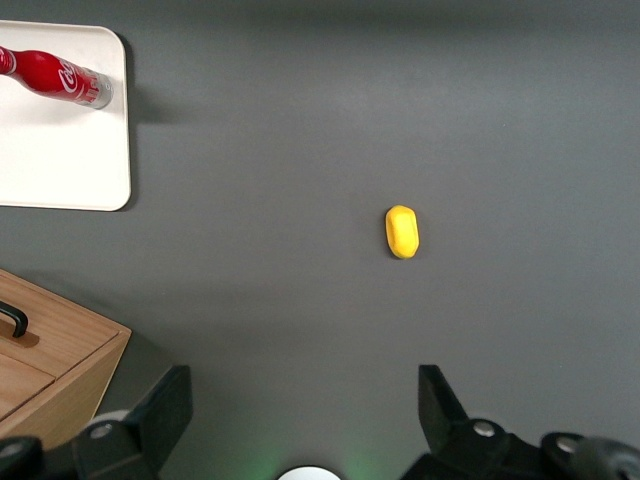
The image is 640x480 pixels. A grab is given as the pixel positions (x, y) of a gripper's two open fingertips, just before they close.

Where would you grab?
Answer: [[379, 231], [421, 229]]

